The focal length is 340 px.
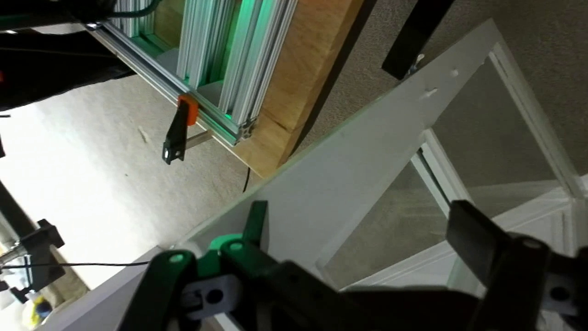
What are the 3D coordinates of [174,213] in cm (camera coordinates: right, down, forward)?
(-77.6, 29.0, 214.5)

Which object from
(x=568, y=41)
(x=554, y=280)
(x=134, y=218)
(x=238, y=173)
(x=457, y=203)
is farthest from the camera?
(x=134, y=218)

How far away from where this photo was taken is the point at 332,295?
0.281 ft

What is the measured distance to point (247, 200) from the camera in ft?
0.511

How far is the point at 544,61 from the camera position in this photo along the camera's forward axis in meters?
0.797

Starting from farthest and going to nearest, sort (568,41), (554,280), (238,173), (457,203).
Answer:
(238,173) → (568,41) → (457,203) → (554,280)

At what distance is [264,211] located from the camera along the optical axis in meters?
0.146

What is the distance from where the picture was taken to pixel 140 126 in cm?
186.8

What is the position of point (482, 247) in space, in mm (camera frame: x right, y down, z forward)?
(72, 31, 131)

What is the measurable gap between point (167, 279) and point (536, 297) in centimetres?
9.9

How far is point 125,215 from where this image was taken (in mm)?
2596

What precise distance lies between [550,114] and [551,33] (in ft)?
0.635

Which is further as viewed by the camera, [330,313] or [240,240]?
[240,240]

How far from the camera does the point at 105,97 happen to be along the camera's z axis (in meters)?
1.926

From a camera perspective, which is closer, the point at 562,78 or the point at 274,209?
the point at 274,209

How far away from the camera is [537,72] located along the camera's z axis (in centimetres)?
81.4

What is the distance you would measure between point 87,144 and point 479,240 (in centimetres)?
270.9

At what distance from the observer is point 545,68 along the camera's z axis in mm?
801

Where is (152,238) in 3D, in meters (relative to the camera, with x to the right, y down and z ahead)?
(-1.073, 0.533, 2.521)

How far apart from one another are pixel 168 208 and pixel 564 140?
2.011 m

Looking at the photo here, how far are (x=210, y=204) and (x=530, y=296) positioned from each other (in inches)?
73.47

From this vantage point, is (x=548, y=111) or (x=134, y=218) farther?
(x=134, y=218)

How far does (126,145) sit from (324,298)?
224.9 cm
